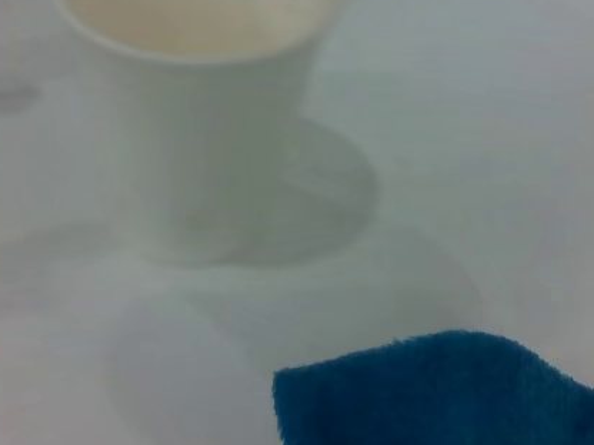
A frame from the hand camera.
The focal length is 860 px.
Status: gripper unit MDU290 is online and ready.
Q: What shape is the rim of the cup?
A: Round
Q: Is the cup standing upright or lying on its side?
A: Standing upright
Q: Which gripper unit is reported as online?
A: MDU290
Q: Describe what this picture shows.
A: A blurry white cup stands on a pale surface with soft shadows around it, and a piece of fuzzy blue fabric is at the bottom edge.
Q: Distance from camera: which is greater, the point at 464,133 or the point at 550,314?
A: the point at 464,133
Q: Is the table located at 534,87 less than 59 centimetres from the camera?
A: yes
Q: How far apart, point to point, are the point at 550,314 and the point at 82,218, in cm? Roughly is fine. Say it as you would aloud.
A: fifteen centimetres
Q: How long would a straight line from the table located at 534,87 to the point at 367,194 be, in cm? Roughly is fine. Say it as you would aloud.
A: ten centimetres
